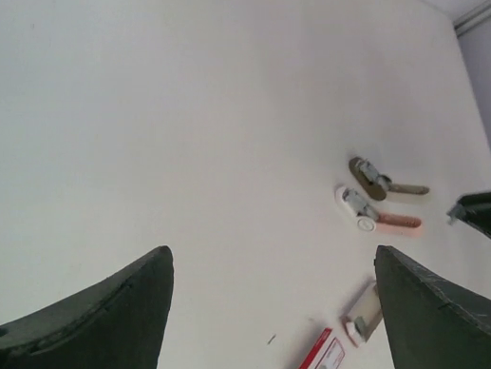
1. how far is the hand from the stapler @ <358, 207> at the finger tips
37.2 centimetres
